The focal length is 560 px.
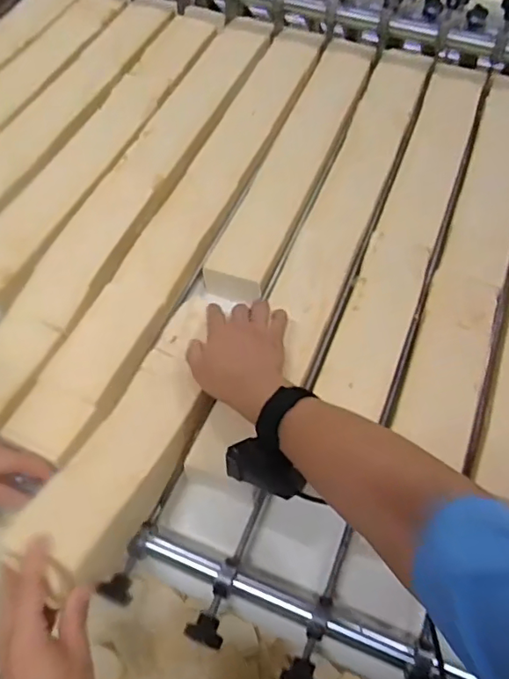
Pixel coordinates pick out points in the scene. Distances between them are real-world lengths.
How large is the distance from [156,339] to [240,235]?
18.8 centimetres

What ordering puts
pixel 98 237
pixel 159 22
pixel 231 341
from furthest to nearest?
pixel 159 22
pixel 98 237
pixel 231 341

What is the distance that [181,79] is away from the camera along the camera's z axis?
0.896 m

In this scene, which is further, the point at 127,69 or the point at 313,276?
the point at 127,69

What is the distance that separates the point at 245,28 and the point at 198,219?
42.6cm

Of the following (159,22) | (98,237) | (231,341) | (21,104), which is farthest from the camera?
(159,22)

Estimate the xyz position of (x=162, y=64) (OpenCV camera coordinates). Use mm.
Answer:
(-143, -424, 915)

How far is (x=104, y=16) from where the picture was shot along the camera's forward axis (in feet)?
3.229

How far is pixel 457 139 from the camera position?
81.4 cm

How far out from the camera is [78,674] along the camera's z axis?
0.374 meters

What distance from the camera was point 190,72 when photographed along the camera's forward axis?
35.59 inches

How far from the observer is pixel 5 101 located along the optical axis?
2.916 feet

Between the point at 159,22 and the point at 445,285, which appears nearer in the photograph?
the point at 445,285

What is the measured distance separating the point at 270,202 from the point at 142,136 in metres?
0.219

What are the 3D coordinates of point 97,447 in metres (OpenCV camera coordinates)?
(-0.152, 0.105, 0.531)

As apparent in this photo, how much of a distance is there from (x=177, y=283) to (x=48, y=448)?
24.3 centimetres

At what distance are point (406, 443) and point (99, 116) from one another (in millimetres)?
694

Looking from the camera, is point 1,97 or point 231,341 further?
point 1,97

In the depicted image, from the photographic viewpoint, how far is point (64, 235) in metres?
0.726

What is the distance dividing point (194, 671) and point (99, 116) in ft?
2.553

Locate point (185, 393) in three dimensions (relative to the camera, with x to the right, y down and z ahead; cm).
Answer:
(-7.1, 5.8, 57.9)

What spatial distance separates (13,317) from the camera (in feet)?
2.116

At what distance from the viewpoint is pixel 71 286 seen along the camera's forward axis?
674 millimetres
